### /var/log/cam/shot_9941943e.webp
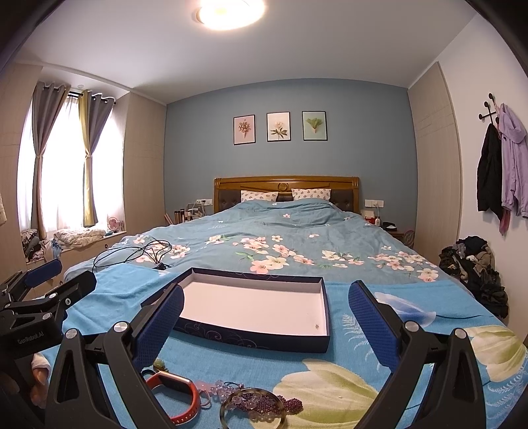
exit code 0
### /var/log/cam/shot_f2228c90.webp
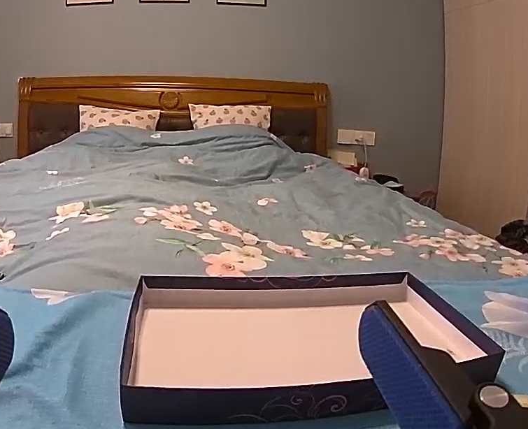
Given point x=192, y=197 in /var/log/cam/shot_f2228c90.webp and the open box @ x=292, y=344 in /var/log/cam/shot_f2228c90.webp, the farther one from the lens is point x=192, y=197 in /var/log/cam/shot_f2228c90.webp.
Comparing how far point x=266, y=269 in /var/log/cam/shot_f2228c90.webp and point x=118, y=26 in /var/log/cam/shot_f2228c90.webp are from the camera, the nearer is point x=266, y=269 in /var/log/cam/shot_f2228c90.webp.
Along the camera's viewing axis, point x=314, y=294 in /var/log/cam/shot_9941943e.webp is 39 centimeters out.
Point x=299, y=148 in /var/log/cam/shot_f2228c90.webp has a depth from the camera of 245 centimeters.
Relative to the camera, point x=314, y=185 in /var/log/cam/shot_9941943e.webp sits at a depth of 227 centimeters.
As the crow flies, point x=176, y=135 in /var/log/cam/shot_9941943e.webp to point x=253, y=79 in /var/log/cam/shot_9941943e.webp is 144 centimeters.
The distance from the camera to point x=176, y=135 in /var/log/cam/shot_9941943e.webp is 267 centimeters.
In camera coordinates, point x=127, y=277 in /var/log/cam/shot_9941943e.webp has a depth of 43 centimeters.
